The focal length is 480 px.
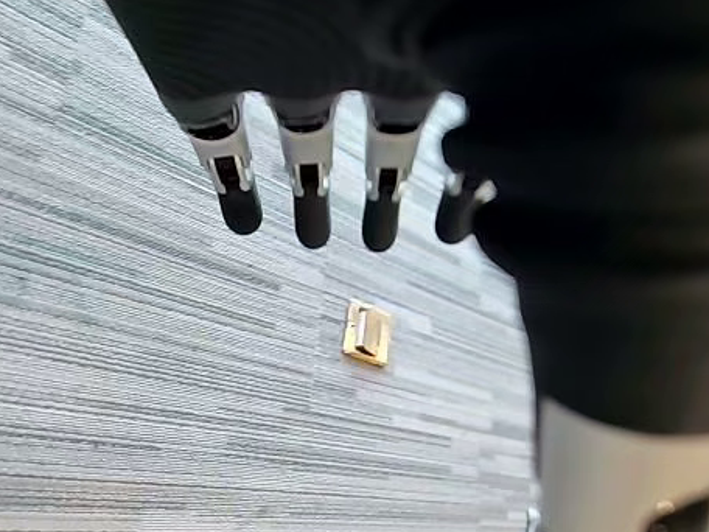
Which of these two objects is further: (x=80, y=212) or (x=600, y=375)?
(x=80, y=212)

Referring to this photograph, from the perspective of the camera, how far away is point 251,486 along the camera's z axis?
69.1 centimetres

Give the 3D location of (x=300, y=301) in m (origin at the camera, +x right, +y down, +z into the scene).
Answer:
(-0.089, 0.061, 0.821)

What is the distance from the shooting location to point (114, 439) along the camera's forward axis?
602mm

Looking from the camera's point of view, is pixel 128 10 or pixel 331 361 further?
pixel 331 361

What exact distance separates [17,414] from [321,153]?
0.573m

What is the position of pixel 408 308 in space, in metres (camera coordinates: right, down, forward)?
(0.107, 0.087, 0.959)

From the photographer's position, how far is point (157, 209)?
0.722 metres

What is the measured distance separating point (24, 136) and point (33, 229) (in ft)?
0.386

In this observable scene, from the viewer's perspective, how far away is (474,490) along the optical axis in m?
0.958

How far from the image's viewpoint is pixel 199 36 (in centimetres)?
8.5

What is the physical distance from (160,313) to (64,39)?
37.7cm

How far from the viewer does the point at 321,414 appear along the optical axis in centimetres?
78.9

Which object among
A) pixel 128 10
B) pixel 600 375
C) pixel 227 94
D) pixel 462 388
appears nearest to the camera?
pixel 600 375

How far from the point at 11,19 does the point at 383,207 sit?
719 mm

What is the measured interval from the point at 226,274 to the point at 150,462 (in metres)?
0.282

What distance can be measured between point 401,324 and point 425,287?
0.356 feet

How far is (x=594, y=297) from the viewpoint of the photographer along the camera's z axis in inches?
1.99

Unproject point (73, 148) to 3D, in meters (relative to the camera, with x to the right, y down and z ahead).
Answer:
(-0.358, -0.147, 0.675)

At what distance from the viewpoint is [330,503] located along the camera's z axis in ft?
2.498

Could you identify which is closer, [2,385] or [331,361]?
[2,385]

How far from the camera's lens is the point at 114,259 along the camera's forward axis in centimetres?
66.6

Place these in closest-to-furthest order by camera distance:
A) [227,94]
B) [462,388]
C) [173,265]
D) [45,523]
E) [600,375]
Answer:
1. [600,375]
2. [227,94]
3. [45,523]
4. [173,265]
5. [462,388]
